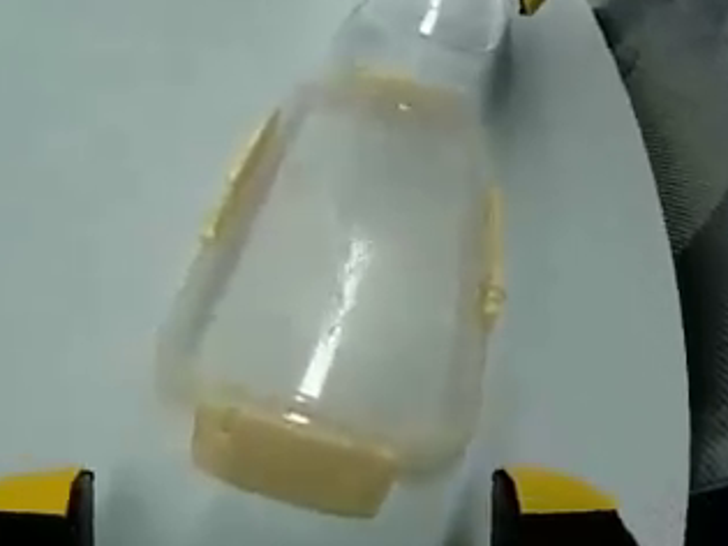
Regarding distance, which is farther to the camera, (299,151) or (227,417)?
(299,151)

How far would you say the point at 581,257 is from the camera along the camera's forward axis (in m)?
0.213

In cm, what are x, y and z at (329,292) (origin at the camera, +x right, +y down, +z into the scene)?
(-1.3, 0.7, 18.5)

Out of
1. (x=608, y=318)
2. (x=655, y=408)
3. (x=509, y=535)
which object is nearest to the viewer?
(x=509, y=535)

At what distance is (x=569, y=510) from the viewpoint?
0.092 m

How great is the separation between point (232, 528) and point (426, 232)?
0.452 ft

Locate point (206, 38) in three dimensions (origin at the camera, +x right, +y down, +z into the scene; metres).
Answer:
(-0.096, -0.147, 0.271)

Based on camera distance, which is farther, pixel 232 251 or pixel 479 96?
pixel 479 96

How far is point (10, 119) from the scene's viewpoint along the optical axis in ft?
0.703

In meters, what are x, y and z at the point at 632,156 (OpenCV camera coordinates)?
(0.168, -0.069, 0.265)

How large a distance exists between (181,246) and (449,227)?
0.369ft

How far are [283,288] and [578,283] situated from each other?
0.128 meters

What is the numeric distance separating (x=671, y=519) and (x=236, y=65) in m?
0.311

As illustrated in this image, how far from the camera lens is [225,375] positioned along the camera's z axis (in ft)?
0.527

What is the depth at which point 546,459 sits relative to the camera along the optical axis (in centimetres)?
15.9

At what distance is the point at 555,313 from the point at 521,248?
0.110ft

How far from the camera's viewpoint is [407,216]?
0.210 metres

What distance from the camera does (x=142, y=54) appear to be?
0.256 meters

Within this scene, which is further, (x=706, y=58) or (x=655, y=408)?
(x=706, y=58)

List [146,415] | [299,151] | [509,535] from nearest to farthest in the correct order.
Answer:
1. [509,535]
2. [146,415]
3. [299,151]

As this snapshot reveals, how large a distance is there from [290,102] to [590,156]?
0.171m

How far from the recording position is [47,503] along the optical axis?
0.077 m

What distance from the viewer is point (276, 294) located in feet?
0.593
